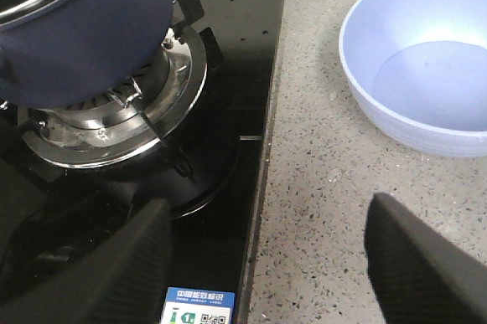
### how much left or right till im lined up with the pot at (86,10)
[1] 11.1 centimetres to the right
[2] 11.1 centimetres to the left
[2]

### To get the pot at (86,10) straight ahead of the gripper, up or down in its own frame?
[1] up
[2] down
[1]

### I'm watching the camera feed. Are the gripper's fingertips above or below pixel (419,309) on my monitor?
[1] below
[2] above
[2]

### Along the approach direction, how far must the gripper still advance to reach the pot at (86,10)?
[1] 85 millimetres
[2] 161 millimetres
[2]

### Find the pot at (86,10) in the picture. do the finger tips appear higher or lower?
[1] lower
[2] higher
[1]

